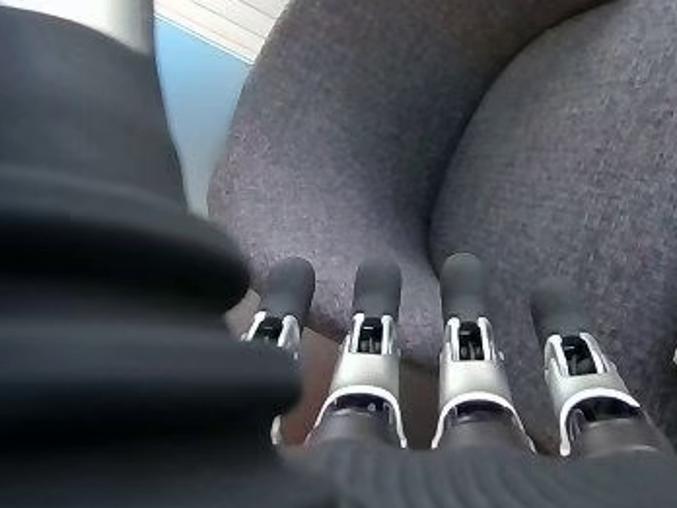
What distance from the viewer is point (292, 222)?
931 millimetres

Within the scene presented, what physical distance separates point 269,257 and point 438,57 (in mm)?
503

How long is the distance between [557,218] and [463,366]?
630mm

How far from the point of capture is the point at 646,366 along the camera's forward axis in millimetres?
562

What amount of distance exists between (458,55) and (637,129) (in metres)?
0.489

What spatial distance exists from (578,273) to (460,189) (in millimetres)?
382

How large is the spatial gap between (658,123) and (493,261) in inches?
11.06

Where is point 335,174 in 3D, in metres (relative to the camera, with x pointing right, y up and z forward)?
(-0.005, 0.141, 1.049)

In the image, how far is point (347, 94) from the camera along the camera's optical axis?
108.8cm

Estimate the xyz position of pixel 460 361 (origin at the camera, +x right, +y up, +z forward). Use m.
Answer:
(0.024, -0.021, 0.124)

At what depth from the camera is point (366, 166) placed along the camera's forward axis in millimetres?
1073

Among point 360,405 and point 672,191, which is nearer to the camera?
point 360,405

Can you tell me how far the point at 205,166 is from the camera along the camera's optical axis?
121.5cm

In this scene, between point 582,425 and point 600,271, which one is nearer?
point 582,425

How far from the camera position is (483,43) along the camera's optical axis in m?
1.017

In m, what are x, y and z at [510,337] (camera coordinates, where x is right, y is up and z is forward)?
(0.202, -0.095, 0.717)

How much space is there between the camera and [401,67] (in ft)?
3.504

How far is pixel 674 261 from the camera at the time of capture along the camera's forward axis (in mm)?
561

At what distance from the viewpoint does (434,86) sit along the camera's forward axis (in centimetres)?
107.8

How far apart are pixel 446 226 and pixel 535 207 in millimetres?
246
